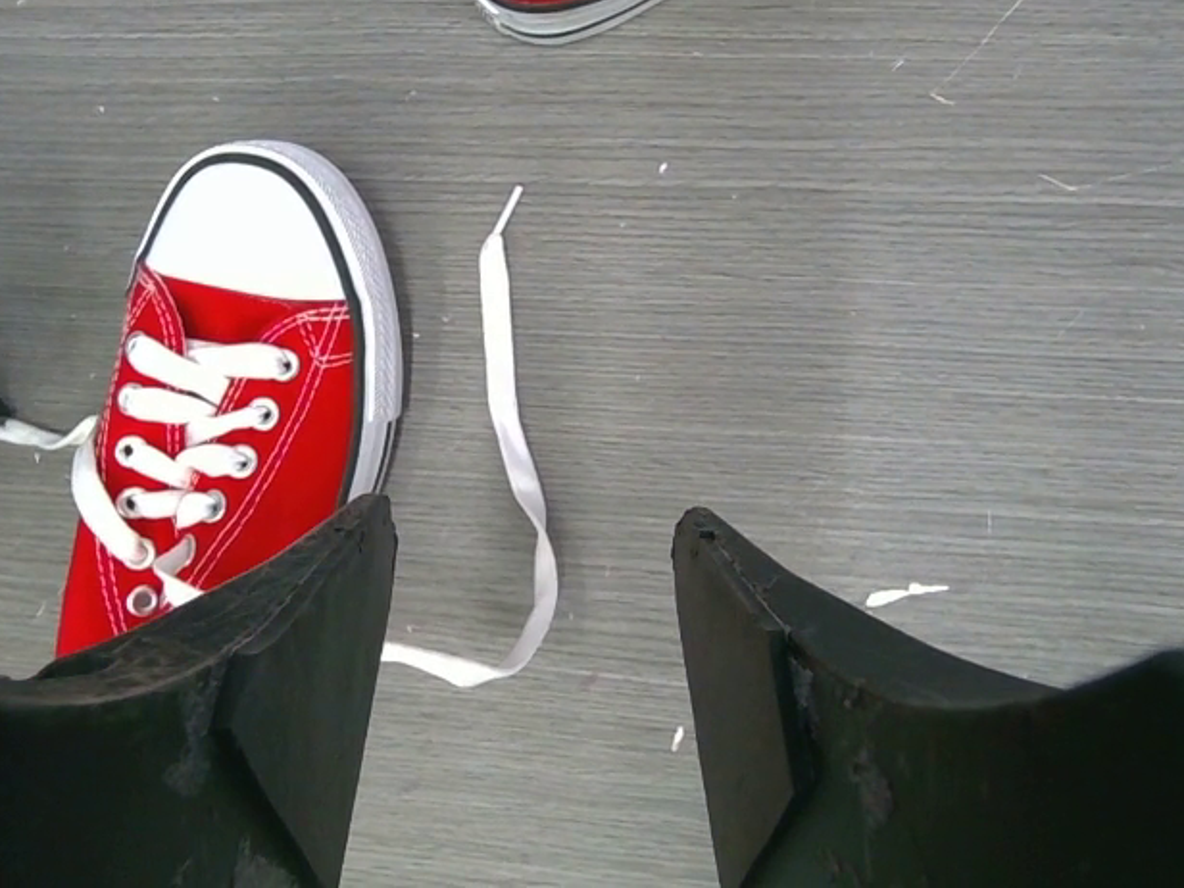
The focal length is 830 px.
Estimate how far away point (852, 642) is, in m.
0.09
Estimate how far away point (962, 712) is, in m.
0.05
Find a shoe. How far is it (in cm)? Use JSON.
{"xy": [239, 444], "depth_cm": 25.1}
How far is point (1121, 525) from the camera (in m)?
0.27
